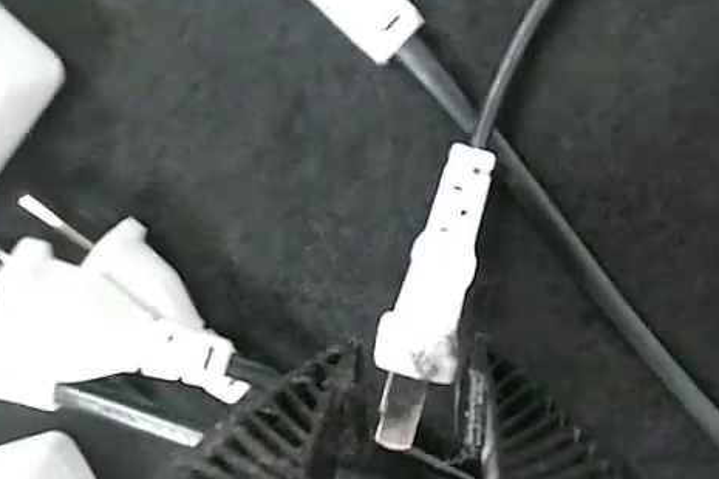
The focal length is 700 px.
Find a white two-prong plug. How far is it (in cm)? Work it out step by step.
Pixel: (416, 349)
Edges: (399, 448), (455, 144)
Size in pixels = sqrt((455 - 399)^2 + (448 - 144)^2) = 309 px
Actual size: about 5.4 cm
Distance from the camera = focal length * actual size / size in pixels = 700 * 5.4 / 309 = 12.2 cm
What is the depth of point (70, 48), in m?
0.13
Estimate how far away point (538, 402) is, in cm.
11.2
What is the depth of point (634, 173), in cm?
12.4
